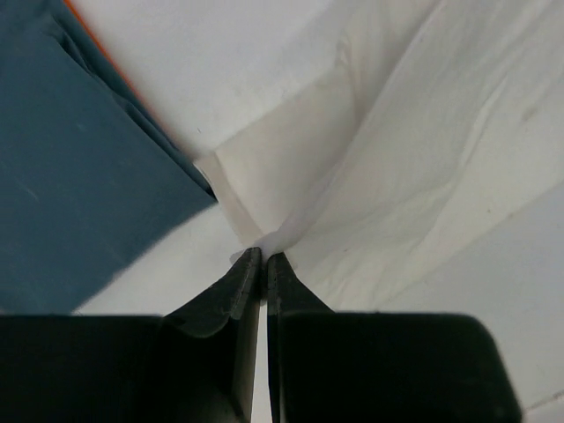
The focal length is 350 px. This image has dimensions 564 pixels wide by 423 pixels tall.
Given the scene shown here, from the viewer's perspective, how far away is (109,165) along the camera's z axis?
11.26 inches

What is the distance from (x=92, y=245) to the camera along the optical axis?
314mm

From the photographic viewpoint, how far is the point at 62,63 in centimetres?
25.2

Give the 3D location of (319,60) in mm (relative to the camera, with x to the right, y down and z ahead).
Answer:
(36, -136, 297)

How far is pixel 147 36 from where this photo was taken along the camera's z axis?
0.303 metres

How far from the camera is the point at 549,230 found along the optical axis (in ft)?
1.060

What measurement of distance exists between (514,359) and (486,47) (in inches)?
12.43

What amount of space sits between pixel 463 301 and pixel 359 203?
5.99 inches

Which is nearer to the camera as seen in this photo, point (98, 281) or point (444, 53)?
point (444, 53)

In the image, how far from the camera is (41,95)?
0.863 feet

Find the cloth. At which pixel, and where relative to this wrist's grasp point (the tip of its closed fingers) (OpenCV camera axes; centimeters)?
(414, 168), offset (13.1, -6.1, 16.6)

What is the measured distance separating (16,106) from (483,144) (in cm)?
39.4

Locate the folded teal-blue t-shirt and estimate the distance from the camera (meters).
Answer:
(80, 168), 0.288 meters

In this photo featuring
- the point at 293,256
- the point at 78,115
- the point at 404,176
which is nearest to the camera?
the point at 78,115

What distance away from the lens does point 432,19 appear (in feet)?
0.911

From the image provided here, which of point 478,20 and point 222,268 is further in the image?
point 222,268

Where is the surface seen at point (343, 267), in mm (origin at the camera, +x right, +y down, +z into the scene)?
(66, 51, 350)

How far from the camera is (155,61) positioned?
307 mm

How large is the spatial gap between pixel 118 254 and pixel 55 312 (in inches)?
4.14
